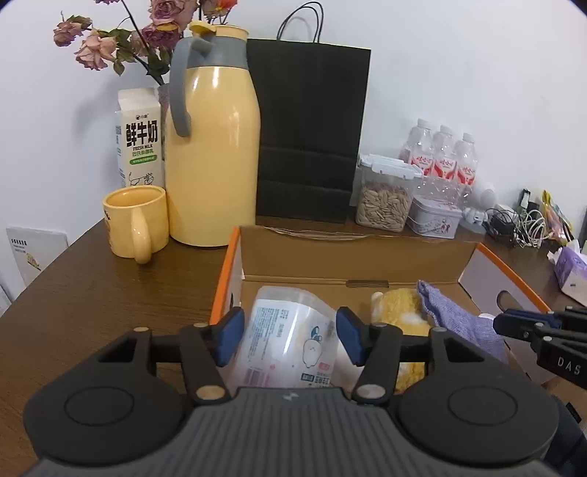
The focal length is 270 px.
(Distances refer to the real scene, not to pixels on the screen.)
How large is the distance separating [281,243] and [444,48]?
0.588 m

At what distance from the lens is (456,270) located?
340 millimetres

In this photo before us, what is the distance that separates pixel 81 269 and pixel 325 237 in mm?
324

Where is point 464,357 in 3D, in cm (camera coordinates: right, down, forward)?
(6.0, 3.9, 7.5)

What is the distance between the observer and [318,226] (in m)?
0.486

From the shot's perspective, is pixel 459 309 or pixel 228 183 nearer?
pixel 459 309

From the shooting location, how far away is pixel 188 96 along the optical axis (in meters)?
0.286

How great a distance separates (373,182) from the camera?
0.465 metres

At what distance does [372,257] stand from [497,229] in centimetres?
50.7

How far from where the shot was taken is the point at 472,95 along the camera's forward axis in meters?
0.477

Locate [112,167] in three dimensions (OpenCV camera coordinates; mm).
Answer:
(-449, -194, 564)

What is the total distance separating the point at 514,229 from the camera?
55.3cm

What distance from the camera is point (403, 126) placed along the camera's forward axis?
0.529 m

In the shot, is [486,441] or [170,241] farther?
[170,241]

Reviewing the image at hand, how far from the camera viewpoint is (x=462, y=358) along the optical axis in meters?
0.076

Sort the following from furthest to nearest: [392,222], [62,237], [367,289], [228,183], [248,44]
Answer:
1. [62,237]
2. [392,222]
3. [248,44]
4. [228,183]
5. [367,289]

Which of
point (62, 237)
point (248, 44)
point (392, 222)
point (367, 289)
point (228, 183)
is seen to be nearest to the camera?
point (367, 289)

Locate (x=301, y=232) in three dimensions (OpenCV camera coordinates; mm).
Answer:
(10, -14, 298)

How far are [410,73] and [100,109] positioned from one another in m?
0.731

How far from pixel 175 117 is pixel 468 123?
626mm

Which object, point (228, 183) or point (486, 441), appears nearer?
point (486, 441)

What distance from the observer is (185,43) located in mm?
226

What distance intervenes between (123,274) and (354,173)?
400mm
